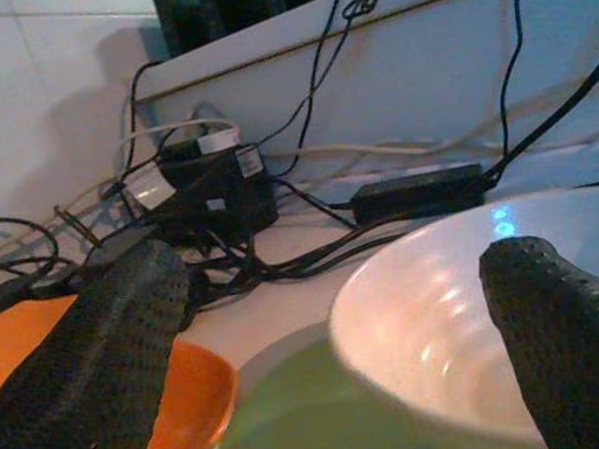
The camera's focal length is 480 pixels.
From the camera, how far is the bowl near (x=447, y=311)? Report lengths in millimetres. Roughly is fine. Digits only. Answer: 228
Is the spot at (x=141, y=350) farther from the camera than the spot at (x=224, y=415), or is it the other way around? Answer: spot at (x=224, y=415)
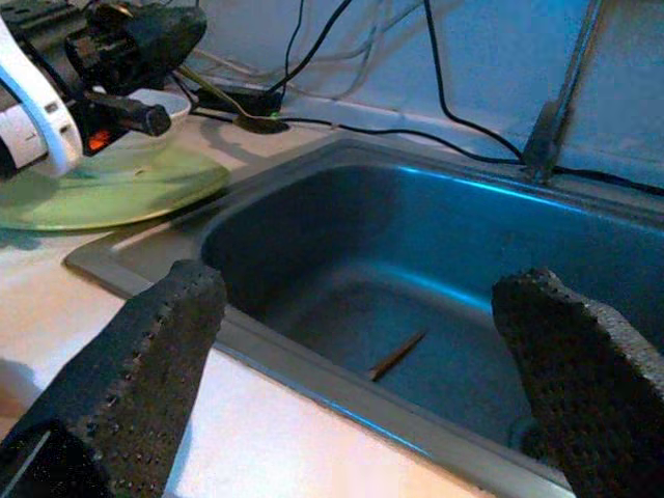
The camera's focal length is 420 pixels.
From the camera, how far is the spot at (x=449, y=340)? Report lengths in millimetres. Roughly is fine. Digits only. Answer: 505
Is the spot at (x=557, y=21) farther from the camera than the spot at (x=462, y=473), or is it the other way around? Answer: spot at (x=557, y=21)
